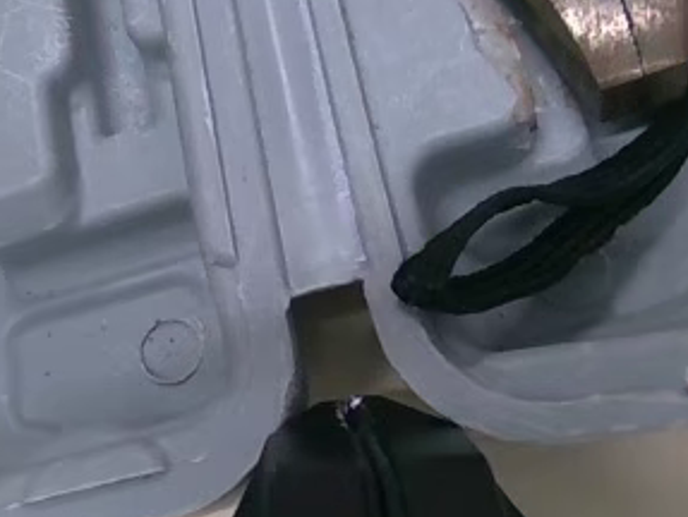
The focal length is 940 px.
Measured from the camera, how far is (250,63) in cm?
10.7

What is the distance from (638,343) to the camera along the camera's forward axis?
0.09m

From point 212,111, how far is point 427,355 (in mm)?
38

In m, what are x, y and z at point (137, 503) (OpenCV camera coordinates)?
(-0.020, 0.024, 0.090)

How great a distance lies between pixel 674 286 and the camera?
101 mm

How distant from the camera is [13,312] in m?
0.11

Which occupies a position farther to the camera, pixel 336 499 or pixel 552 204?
pixel 552 204

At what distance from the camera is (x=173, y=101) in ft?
0.38

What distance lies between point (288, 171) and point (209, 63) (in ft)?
0.06

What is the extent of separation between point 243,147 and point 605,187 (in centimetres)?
3.8

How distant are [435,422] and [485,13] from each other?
0.05 m

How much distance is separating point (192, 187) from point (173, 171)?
0.039 ft

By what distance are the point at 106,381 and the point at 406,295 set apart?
0.04m

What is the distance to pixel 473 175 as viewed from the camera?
0.10 m

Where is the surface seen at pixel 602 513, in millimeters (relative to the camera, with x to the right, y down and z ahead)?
(27, 27, 101)

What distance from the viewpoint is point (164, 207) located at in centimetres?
11.3

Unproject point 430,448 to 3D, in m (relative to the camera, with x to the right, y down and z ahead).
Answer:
(0.007, 0.016, 0.080)

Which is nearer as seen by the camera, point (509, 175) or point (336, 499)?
point (336, 499)

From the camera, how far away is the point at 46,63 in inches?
4.49

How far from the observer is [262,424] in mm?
91

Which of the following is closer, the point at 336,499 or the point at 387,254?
the point at 336,499
